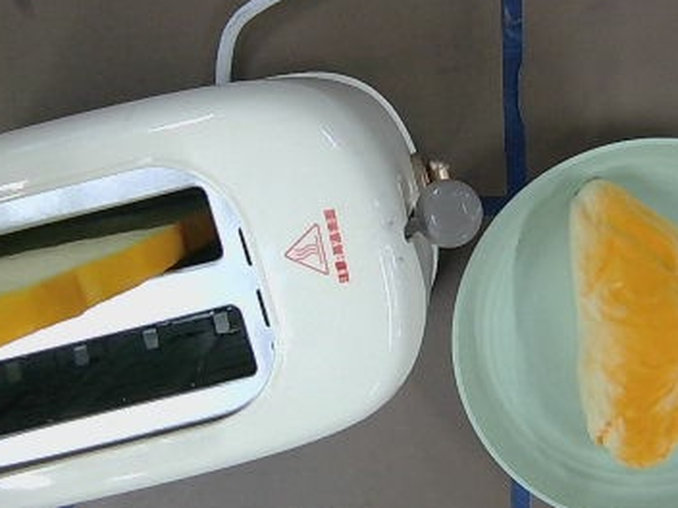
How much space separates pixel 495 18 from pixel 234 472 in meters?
0.271

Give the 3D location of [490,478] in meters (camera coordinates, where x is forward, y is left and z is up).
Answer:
(0.469, -0.079, -0.118)

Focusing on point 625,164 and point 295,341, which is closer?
point 295,341

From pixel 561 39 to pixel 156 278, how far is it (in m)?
0.232

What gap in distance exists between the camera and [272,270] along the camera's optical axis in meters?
0.297

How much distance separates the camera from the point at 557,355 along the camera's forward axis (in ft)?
1.458

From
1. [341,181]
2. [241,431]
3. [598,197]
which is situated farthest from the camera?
[598,197]

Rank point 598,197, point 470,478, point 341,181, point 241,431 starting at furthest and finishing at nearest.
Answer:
point 470,478 > point 598,197 > point 241,431 > point 341,181

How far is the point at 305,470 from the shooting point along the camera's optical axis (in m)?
0.481

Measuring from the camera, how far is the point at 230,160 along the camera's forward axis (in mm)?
292

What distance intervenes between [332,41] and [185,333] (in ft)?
0.517

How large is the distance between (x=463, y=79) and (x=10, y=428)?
248 millimetres

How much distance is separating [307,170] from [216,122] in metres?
0.033

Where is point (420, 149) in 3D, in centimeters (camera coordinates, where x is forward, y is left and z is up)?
(44.0, -4.0, 5.2)

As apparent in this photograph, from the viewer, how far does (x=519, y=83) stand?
0.428 m

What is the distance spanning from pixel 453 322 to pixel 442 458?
75 millimetres

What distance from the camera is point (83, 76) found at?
0.455 metres

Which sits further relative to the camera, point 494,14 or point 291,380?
point 494,14

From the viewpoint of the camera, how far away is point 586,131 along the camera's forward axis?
429 millimetres

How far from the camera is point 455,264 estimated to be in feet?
1.473

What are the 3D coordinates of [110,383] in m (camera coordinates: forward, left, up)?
(0.346, 0.084, -0.048)

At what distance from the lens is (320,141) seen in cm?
28.9
